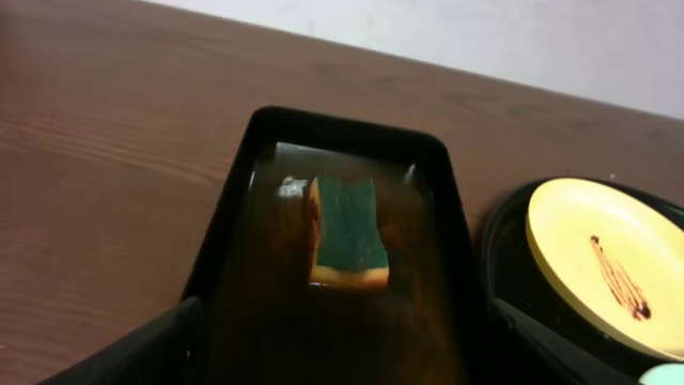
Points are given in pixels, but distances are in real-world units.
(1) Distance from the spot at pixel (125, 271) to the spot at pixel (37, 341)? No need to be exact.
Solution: 2 inches
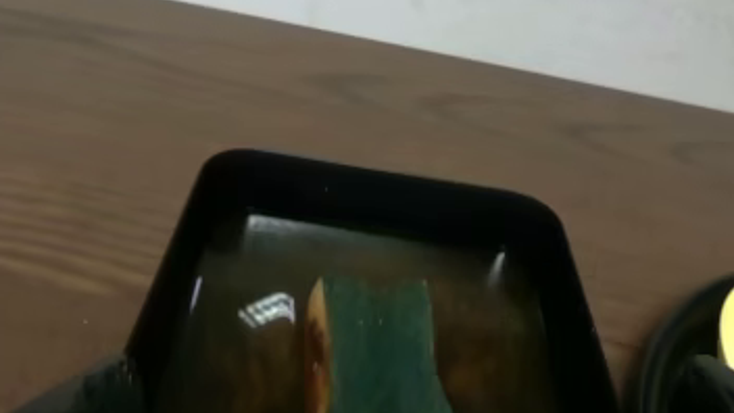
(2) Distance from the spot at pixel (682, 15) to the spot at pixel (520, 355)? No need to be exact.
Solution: 16 inches
